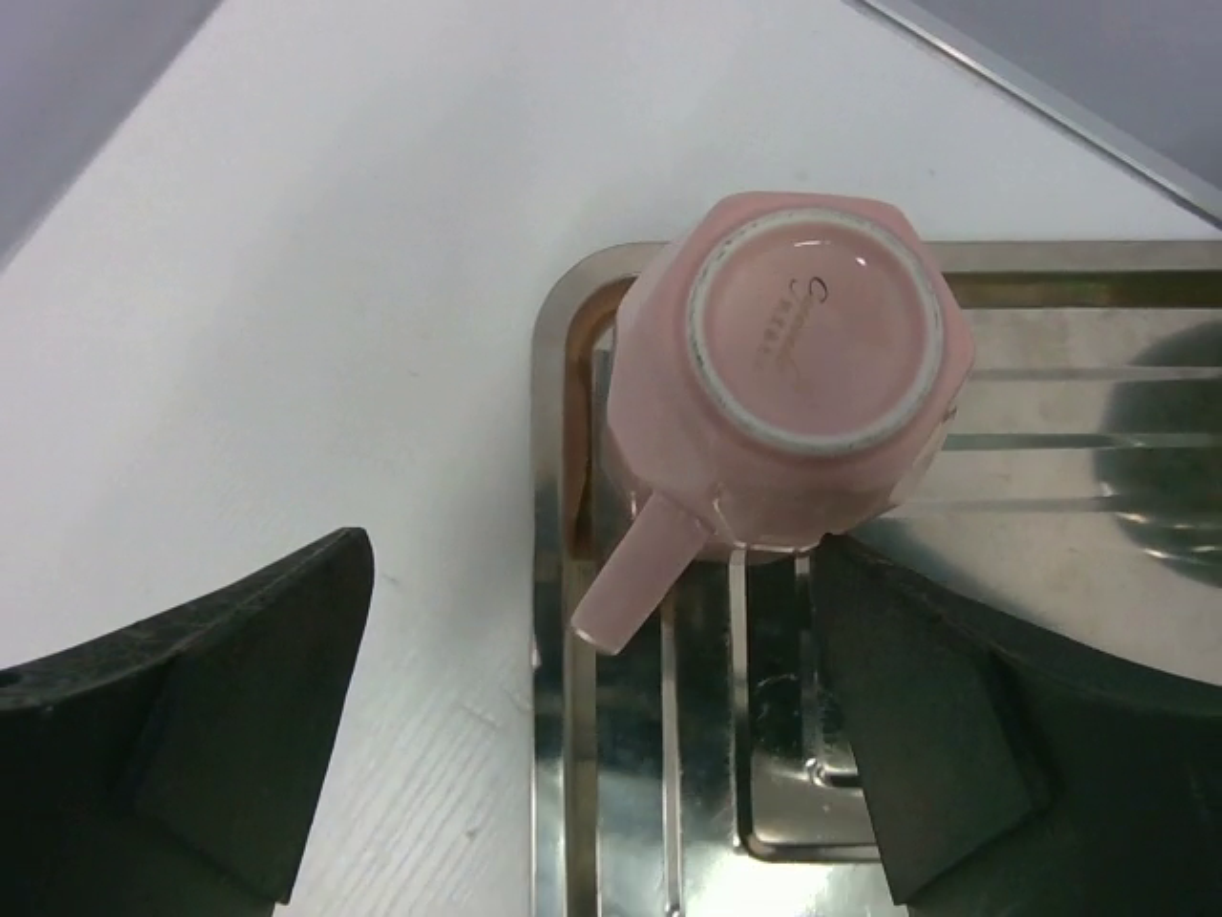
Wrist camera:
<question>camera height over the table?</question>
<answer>~0.246 m.</answer>
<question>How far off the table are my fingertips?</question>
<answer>~0.096 m.</answer>
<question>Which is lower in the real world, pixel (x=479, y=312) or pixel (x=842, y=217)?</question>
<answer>Pixel (x=479, y=312).</answer>
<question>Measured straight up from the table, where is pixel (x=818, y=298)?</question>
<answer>~0.114 m.</answer>
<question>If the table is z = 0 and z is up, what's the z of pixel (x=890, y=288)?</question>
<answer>~0.114 m.</answer>
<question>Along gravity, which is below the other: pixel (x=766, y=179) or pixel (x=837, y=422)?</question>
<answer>Pixel (x=766, y=179).</answer>
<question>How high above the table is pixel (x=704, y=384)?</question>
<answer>~0.112 m.</answer>
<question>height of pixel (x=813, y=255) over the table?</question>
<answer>~0.114 m.</answer>
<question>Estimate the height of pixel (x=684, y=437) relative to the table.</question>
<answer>~0.106 m.</answer>
